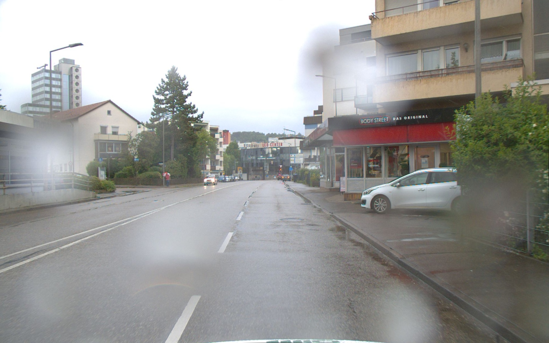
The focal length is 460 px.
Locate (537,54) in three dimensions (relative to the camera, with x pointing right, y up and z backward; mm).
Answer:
(10563, 4457, -18851)

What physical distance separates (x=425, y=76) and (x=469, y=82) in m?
1.80

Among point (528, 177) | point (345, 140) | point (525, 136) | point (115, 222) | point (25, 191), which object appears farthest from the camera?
point (25, 191)

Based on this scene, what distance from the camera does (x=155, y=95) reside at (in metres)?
68.5

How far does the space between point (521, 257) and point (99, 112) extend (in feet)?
221

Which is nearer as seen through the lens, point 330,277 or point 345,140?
point 330,277

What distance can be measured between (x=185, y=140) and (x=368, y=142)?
52780 millimetres

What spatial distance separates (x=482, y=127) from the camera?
905 cm

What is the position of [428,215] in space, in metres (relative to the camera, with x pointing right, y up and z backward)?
(4.80, -1.45, -14.86)

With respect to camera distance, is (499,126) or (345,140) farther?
(345,140)

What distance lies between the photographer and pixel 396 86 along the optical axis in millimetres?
20079

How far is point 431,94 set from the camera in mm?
19341

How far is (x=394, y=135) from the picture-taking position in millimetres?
20374

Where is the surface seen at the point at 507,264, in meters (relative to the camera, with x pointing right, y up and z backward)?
(3.46, -1.38, -7.00)

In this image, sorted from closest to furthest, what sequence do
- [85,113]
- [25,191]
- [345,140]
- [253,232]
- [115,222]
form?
[253,232] → [115,222] → [345,140] → [25,191] → [85,113]

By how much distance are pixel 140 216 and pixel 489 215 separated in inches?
433

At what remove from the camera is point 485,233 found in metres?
9.14

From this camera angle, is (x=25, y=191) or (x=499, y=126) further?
(x=25, y=191)

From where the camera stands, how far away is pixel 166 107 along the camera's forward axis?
69.3 meters

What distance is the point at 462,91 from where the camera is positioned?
18.7 meters

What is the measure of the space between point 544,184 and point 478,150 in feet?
5.21

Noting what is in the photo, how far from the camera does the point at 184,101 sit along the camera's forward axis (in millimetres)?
67877

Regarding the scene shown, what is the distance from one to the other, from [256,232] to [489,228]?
18.0 feet
